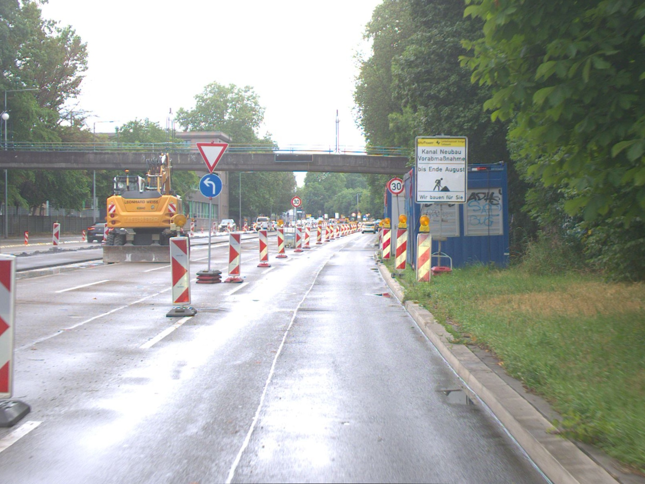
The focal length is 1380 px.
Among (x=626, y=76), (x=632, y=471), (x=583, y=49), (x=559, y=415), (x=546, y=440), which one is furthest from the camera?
(x=626, y=76)

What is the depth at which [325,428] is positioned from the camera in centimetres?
1060

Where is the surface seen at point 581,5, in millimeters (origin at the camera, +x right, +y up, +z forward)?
(2113, 1916, 11252)

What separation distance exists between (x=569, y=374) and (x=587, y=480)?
13.2ft

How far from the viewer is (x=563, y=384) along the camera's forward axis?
36.2ft

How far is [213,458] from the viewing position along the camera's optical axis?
9.00 meters

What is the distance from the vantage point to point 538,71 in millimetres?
12297

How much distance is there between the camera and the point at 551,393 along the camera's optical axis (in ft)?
37.0

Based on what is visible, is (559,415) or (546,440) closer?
(546,440)

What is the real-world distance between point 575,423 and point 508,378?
3.56 meters

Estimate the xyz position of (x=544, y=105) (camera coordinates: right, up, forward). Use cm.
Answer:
(171, 105, 1068)

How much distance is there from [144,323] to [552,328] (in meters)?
7.12

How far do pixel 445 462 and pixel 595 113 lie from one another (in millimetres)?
4039

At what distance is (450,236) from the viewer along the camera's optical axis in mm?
35809

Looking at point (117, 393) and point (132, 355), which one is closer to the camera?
point (117, 393)

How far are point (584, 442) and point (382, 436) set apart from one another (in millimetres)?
1909

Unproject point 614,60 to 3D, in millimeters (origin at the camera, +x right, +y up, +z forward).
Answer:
(2253, 1394, 10664)

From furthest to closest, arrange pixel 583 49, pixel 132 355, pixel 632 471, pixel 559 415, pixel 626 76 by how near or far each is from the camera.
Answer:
pixel 132 355 > pixel 626 76 > pixel 583 49 > pixel 559 415 > pixel 632 471

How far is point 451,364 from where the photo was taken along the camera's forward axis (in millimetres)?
16427

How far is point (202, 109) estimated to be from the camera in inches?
1345

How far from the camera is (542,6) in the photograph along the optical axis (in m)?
11.4

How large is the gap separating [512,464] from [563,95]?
3.15 m
